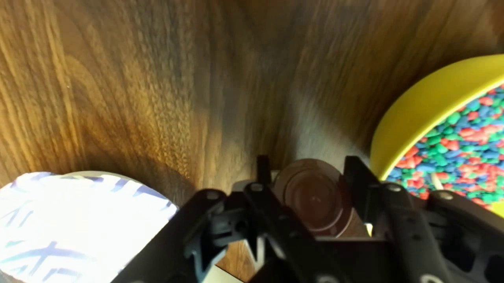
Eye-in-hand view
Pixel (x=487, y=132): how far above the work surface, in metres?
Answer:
0.043 m
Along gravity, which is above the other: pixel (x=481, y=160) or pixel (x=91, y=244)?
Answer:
pixel (x=481, y=160)
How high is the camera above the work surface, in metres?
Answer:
0.174 m
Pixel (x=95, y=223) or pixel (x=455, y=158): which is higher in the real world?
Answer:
pixel (x=455, y=158)
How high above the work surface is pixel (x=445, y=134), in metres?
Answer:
0.039 m
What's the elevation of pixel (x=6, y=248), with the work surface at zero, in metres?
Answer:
0.037 m
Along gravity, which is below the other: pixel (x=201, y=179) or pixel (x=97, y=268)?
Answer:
pixel (x=201, y=179)
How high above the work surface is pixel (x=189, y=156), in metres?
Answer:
0.000 m
